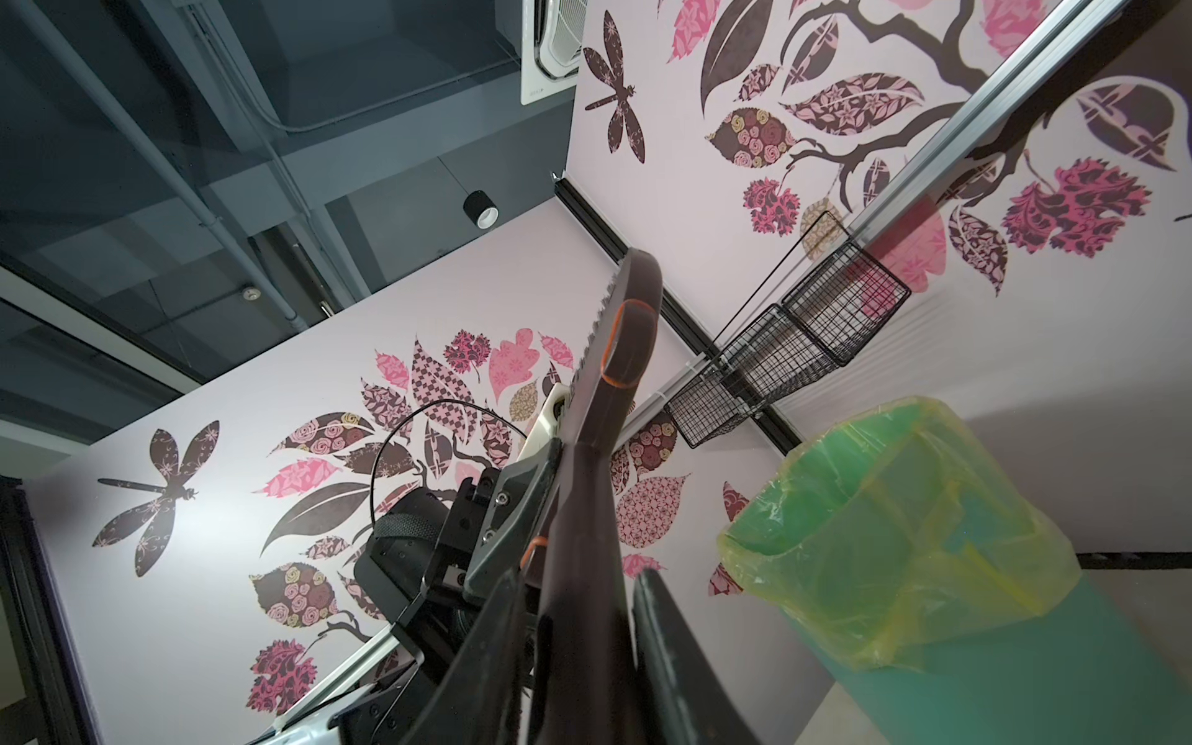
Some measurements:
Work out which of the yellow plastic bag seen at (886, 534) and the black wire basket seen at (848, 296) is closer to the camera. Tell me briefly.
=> The nearer one is the yellow plastic bag.
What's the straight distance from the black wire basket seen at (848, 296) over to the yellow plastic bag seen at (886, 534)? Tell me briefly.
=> I get 0.320 metres.
